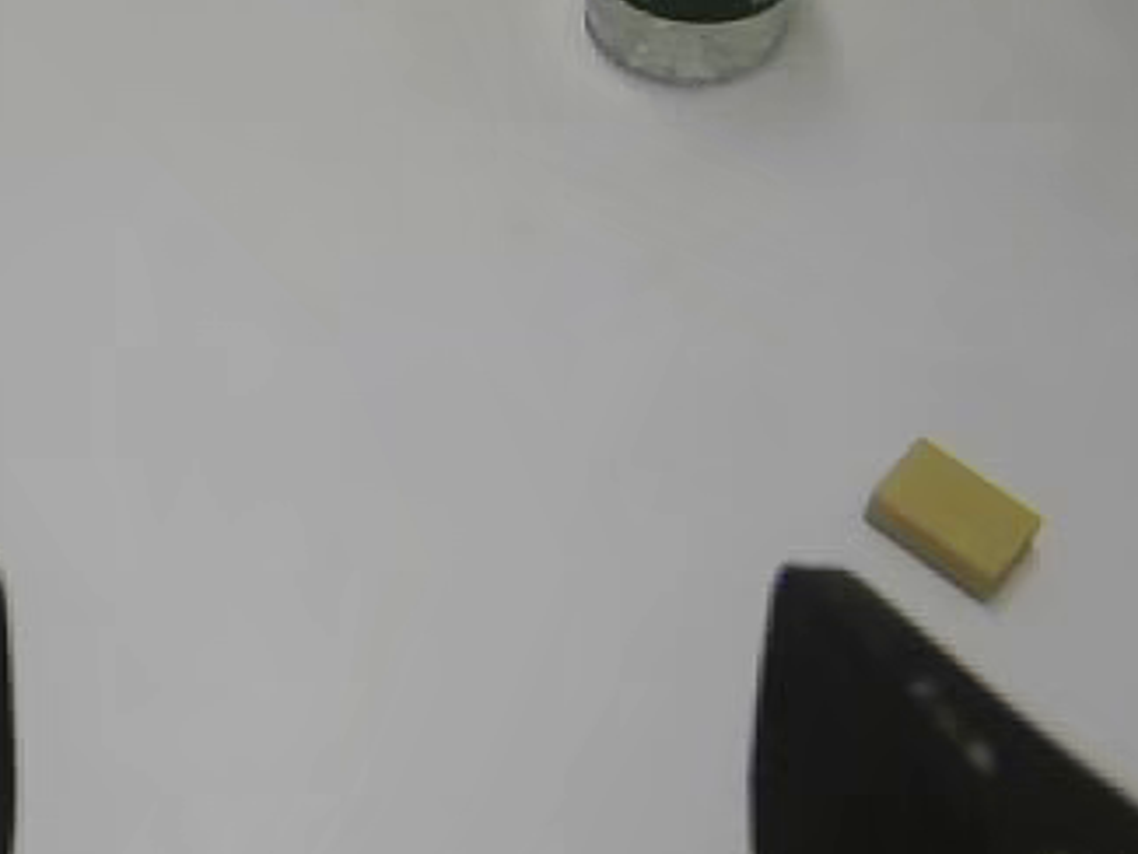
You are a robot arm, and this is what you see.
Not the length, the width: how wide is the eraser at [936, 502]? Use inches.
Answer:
0.9 in.
